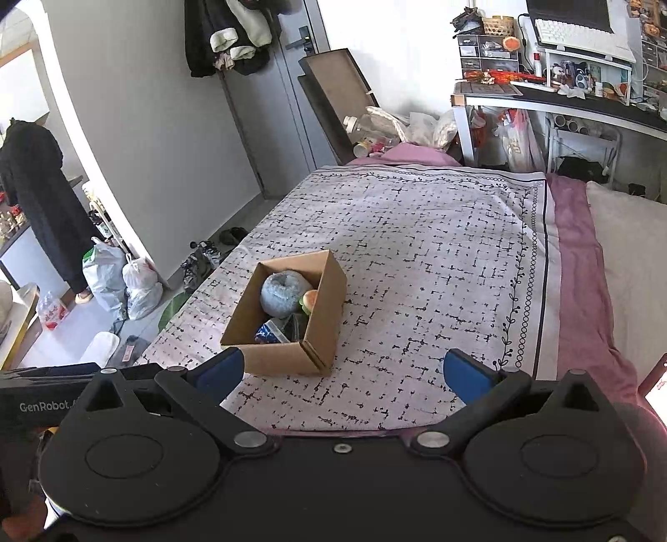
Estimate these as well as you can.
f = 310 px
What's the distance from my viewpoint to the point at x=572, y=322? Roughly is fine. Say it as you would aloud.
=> thirty-nine centimetres
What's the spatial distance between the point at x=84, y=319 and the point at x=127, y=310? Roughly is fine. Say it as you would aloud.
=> fifty-five centimetres
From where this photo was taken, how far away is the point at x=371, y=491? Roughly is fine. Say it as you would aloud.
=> four centimetres
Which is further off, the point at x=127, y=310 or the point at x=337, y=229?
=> the point at x=127, y=310
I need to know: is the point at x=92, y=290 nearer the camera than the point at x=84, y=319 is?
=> yes
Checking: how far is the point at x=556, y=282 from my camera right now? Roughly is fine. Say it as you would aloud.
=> forty-seven centimetres
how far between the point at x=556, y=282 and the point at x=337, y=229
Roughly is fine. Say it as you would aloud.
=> fifty centimetres
